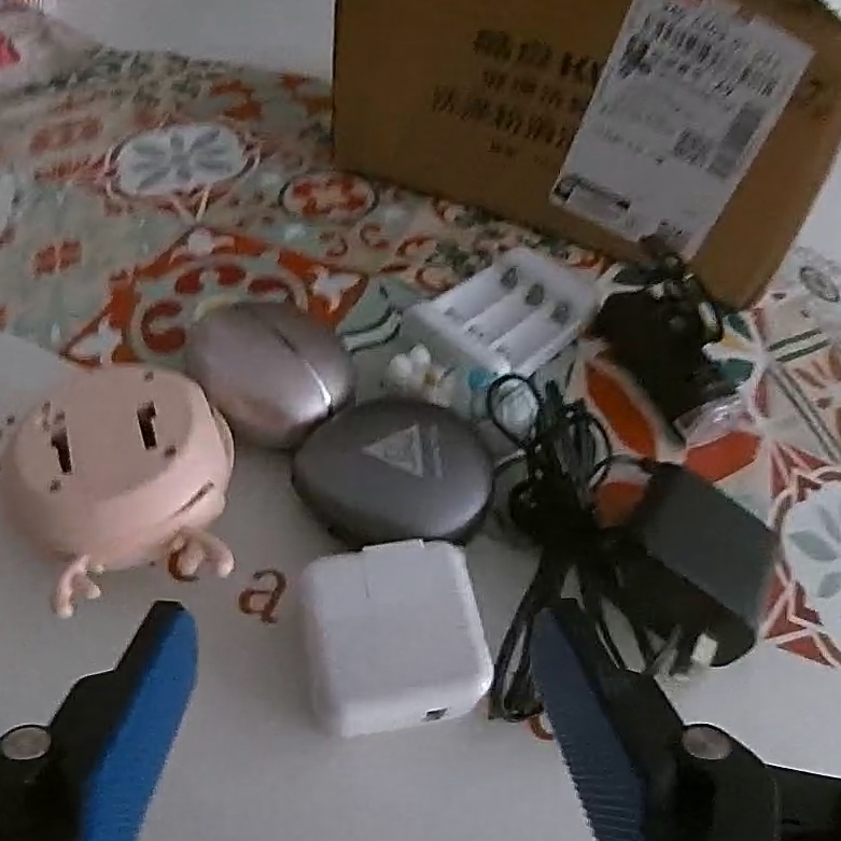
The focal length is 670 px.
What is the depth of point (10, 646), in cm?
17.3
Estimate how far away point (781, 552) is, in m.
0.210
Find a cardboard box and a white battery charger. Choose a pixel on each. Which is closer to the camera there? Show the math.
Cardboard box: at (482, 8), depth: about 23.1 cm
White battery charger: at (398, 654), depth: about 15.3 cm
Depths: 15.3 < 23.1
Closer: white battery charger
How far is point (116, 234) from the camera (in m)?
0.292
